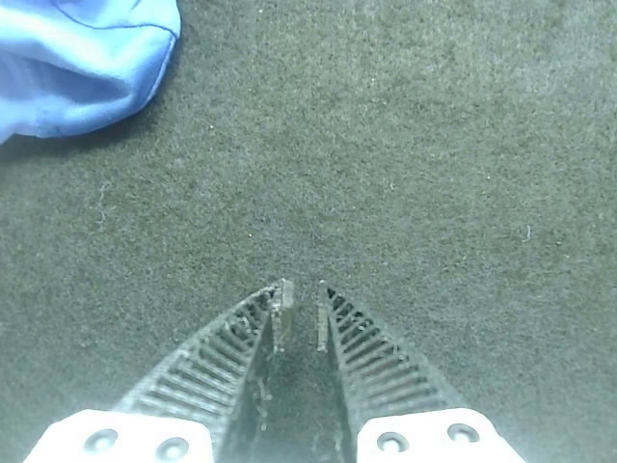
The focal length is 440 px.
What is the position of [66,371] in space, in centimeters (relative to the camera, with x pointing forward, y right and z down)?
(14.6, -7.9, 4.9)

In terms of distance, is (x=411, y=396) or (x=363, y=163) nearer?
(x=411, y=396)

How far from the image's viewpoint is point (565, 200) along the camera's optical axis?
0.140 meters

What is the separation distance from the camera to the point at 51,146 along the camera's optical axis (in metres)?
0.162

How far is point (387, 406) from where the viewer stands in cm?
8.3

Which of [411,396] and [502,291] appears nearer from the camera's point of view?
[411,396]

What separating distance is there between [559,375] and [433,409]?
7.5cm

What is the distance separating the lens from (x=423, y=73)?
0.150 metres

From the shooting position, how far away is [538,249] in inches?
5.47

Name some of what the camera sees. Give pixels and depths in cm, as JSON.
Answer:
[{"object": "blue shirt", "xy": [77, 58], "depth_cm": 14.4}]

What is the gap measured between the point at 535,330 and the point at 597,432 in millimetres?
34

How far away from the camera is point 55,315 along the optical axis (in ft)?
0.506

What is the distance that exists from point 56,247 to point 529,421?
6.57 inches

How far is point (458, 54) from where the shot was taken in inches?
5.89

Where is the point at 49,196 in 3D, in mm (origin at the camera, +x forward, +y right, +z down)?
(160, -92, -11)

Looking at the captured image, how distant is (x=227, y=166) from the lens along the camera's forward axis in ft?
0.505

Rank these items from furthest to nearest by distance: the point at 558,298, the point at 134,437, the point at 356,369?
the point at 558,298
the point at 356,369
the point at 134,437

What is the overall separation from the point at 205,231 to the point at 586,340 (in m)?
0.126
